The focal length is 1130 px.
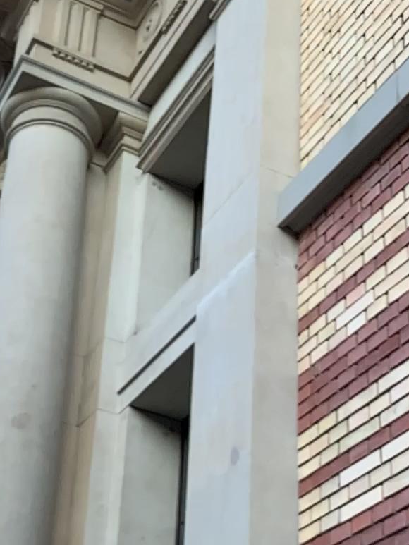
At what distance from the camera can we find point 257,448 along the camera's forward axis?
4.77 metres

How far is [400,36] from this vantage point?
5126mm

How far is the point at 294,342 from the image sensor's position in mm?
5032

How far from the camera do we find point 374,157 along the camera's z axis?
16.3ft

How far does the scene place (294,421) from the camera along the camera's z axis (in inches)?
189
